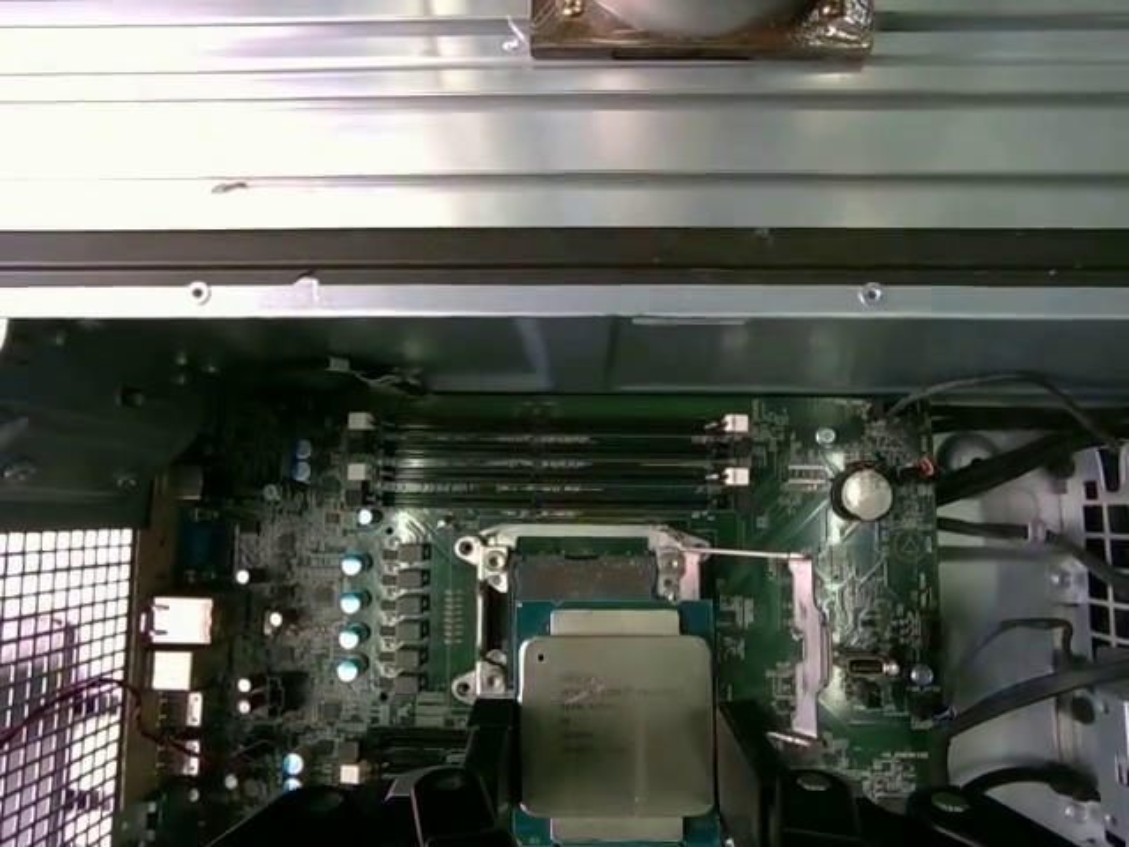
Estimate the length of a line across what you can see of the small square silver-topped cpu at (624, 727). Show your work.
Physical size ≈ 4.0 cm
Endpoints: (523, 727), (711, 727)
Size in the image = 711 - 523 = 188 px
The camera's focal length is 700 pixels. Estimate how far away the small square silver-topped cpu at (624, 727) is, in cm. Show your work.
Depth = focal length · physical size / size in the image = 700 · 4.0 / 188 = 14.9 cm
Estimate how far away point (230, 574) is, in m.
0.29
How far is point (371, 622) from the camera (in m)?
0.28
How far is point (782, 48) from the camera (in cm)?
31.6
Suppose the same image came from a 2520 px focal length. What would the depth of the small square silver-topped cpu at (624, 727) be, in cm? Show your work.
Depth = focal length · physical size / size in the image = 2520 · 4.0 / 188 = 53.6 cm
